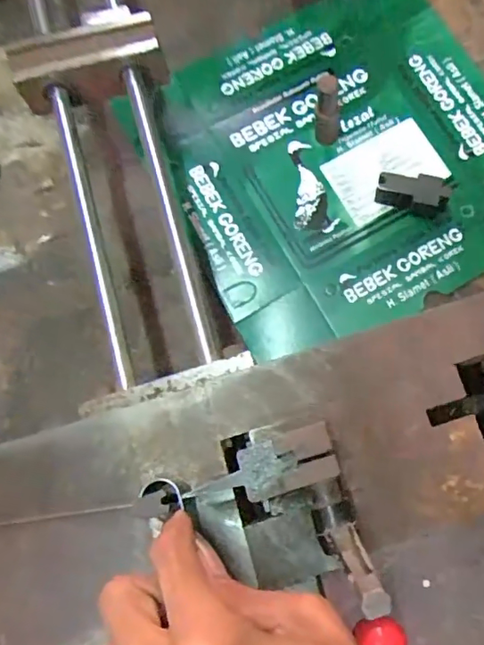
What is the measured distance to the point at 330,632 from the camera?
0.639 ft

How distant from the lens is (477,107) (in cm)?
43.5

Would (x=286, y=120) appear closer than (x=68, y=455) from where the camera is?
No

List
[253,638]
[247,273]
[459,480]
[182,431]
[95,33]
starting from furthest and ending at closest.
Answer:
[247,273] > [95,33] > [182,431] > [459,480] > [253,638]

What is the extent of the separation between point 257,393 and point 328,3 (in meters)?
0.39

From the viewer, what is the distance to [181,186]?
449 millimetres

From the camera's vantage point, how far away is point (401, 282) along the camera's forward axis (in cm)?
40.7

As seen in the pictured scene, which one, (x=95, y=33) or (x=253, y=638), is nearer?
(x=253, y=638)

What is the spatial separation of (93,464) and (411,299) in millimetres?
256

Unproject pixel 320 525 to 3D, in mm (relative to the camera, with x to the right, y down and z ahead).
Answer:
(34, 88, 224)

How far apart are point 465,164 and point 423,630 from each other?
35.8cm

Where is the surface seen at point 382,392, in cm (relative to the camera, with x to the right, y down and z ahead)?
(7.5, 3.8, 27.3)

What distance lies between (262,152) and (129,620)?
36.5cm

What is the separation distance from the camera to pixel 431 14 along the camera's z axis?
46.4 centimetres

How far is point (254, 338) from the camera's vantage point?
16.49 inches

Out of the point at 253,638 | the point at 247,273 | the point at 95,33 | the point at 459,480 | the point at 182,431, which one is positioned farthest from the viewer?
the point at 247,273

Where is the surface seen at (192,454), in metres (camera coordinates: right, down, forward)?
(-0.025, 0.069, 0.279)

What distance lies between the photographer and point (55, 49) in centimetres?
36.9

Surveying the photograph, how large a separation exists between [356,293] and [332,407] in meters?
0.16

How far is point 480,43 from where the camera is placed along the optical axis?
455 millimetres

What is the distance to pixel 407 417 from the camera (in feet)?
0.88

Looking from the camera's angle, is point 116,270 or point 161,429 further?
point 116,270

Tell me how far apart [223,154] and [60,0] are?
237 millimetres
